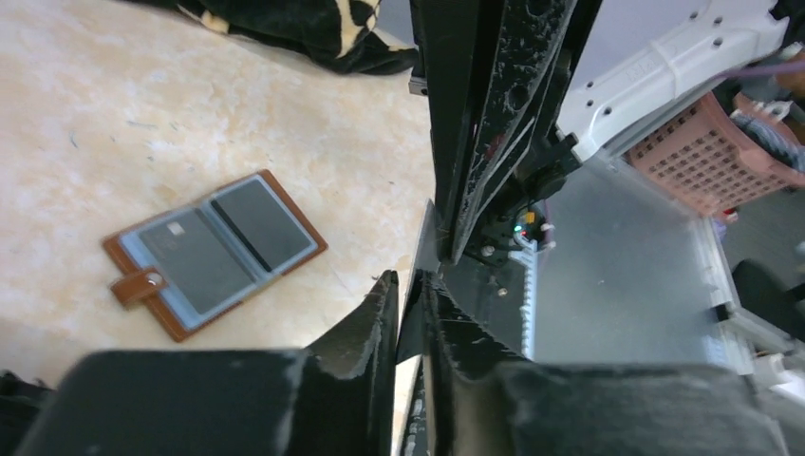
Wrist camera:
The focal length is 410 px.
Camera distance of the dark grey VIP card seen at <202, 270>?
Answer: It's 336 millimetres away.
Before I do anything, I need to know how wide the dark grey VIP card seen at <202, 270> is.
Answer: About 51 millimetres, judging by the image.
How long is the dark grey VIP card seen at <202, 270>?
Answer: Approximately 87 millimetres.
